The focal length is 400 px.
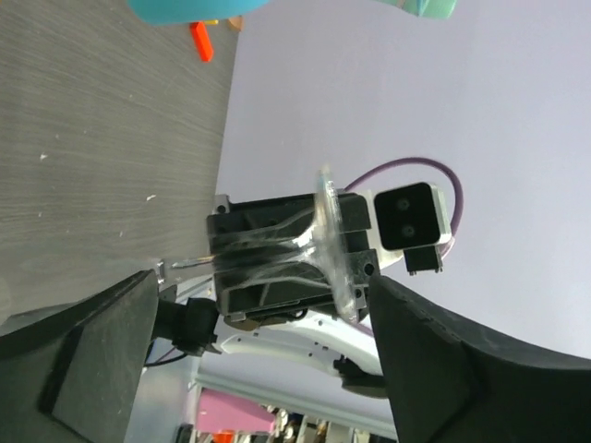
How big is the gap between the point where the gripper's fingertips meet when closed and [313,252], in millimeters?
68

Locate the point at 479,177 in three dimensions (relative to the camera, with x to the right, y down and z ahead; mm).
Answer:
(384, -92, 860)

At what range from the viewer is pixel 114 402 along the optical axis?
0.314ft

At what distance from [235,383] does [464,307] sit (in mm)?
556

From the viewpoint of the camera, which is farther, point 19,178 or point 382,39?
point 382,39

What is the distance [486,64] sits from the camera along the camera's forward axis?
0.85m

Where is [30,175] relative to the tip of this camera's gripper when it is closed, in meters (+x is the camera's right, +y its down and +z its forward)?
(-0.258, -0.066, 0.238)

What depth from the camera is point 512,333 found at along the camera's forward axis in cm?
87.1

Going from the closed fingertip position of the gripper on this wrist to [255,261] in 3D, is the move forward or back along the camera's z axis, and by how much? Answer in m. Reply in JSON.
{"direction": "forward", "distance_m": 0.025}

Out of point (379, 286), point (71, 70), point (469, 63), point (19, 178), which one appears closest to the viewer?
point (379, 286)

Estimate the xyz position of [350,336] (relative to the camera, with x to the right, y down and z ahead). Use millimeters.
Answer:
(60, 127, 445)

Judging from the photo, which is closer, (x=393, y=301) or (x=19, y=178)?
(x=393, y=301)

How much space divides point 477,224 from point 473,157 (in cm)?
14.2

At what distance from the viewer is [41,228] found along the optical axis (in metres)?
0.41

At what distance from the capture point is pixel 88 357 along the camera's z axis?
8.1 centimetres

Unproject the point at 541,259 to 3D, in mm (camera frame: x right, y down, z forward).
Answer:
(507, 79, 855)

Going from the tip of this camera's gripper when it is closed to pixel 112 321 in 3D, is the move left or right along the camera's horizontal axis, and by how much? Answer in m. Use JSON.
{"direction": "left", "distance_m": 0.031}

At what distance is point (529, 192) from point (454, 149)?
0.569ft

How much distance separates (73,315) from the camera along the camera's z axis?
0.297ft

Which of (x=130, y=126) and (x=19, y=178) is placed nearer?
(x=19, y=178)

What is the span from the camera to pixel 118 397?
9.9 cm

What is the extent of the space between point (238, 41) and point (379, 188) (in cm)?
46.1

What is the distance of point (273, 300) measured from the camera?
0.782ft

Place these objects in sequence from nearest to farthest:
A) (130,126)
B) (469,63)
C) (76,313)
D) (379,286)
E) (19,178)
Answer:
(76,313) < (379,286) < (19,178) < (130,126) < (469,63)

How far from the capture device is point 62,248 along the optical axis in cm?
44.9

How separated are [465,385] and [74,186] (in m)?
0.48

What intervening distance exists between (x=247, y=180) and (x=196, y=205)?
0.511 feet
